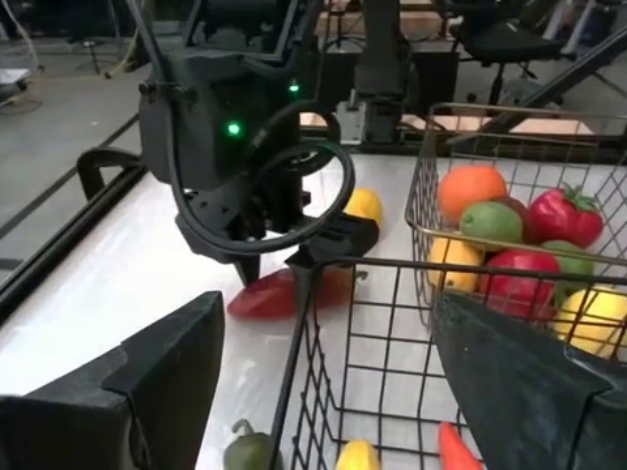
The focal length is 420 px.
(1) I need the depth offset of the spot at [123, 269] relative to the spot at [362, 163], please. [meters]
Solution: -0.197 meters.
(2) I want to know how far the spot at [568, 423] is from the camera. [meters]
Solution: Approximately 0.063 meters.
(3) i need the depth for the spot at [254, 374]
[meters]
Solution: 0.351 meters from the camera.
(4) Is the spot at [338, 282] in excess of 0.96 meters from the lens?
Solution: No.
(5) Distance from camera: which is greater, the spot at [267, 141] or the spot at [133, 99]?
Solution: The spot at [133, 99] is further.
